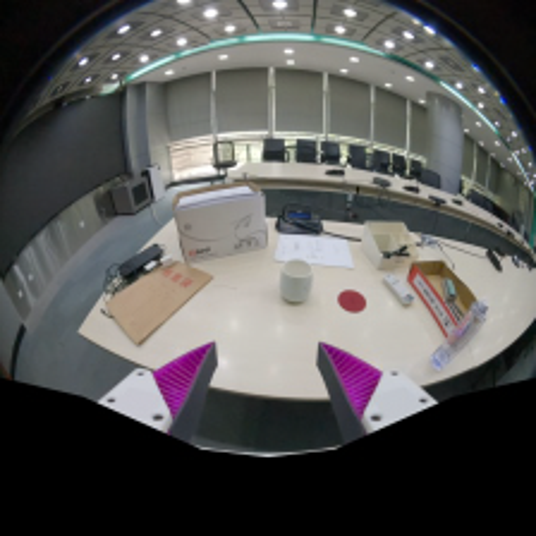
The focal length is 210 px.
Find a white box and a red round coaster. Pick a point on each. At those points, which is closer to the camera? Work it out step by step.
White box: at (221, 221), depth ≈ 69.2 cm
Red round coaster: at (350, 300), depth ≈ 59.7 cm
Comparison: 59.7 < 69.2
Closer to the camera: red round coaster
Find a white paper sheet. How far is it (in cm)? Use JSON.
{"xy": [314, 250], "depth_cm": 81.5}
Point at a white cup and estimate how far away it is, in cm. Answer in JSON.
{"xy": [297, 288], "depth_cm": 55.0}
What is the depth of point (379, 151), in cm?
425.1
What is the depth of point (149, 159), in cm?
350.7
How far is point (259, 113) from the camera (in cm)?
403.2
